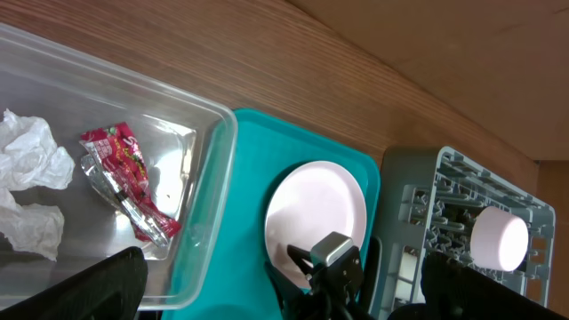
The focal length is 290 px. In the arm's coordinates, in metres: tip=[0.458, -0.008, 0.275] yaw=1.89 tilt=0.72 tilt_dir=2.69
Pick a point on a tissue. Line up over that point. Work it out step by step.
Tissue: pixel (36, 164)
Spot straight below the gripper: (158, 195)
Offset right in the image ≈ -0.108 m
Offset up in the image ≈ 0.034 m
Image right, in the arm's axes = (cos(yaw), sin(yaw)) = (cos(1.89), sin(1.89)) = (-0.314, 0.949)
Image up, in the arm's axes = (-sin(yaw), cos(yaw)) = (-0.949, -0.314)
Move = offset right · image right + offset up · image up = -0.108 · (-0.314, 0.949) + 0.034 · (-0.949, -0.314) = (0.002, -0.113) m
New position = tip + move = (0.458, -0.008) + (0.002, -0.113) = (0.460, -0.121) m
Distance to move = √(0.002² + (-0.113)²) = 0.113 m
Lined up already (within 0.02 m)? 0.113 ≥ 0.02, so no
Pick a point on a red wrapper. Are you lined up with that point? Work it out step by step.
Red wrapper: pixel (111, 143)
Spot straight below the gripper: (158, 195)
Offset right in the image ≈ -0.049 m
Offset up in the image ≈ 0.055 m
Image right, in the arm's axes = (cos(yaw), sin(yaw)) = (cos(1.89), sin(1.89)) = (-0.314, 0.949)
Image up, in the arm's axes = (-sin(yaw), cos(yaw)) = (-0.949, -0.314)
Move = offset right · image right + offset up · image up = -0.049 · (-0.314, 0.949) + 0.055 · (-0.949, -0.314) = (-0.037, -0.064) m
New position = tip + move = (0.458, -0.008) + (-0.037, -0.064) = (0.421, -0.072) m
Distance to move = √((-0.037)² + (-0.064)²) = 0.074 m
Lined up (within 0.02 m)? 0.074 ≥ 0.02, so no
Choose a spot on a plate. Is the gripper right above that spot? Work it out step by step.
Plate: pixel (316, 204)
Spot straight below the gripper: (158, 195)
Offset right in the image ≈ 0.232 m
Offset up in the image ≈ -0.022 m
Image right, in the arm's axes = (cos(yaw), sin(yaw)) = (cos(1.89), sin(1.89)) = (-0.314, 0.949)
Image up, in the arm's axes = (-sin(yaw), cos(yaw)) = (-0.949, -0.314)
Move = offset right · image right + offset up · image up = 0.232 · (-0.314, 0.949) + (-0.022) · (-0.949, -0.314) = (-0.052, 0.227) m
New position = tip + move = (0.458, -0.008) + (-0.052, 0.227) = (0.406, 0.219) m
Distance to move = √((-0.052)² + 0.227²) = 0.233 m
Lined up (within 0.02 m)? 0.233 ≥ 0.02, so no
